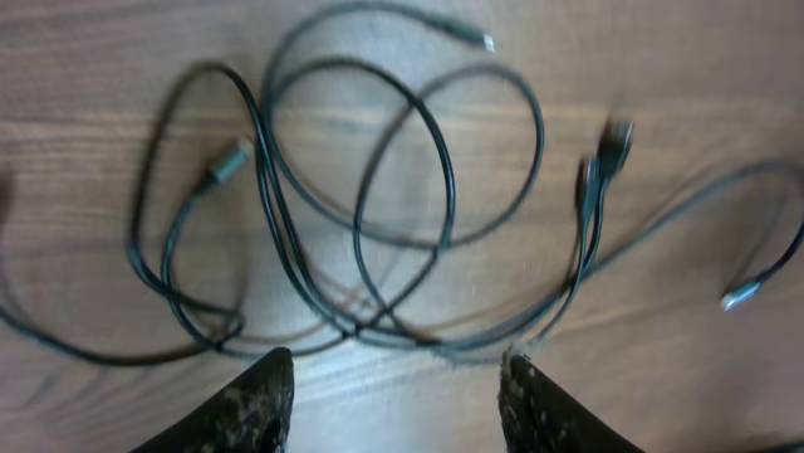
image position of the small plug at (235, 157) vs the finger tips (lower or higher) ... higher
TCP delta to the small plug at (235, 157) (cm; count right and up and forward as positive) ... -10.0, +0.2, +16.6
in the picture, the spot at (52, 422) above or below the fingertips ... below
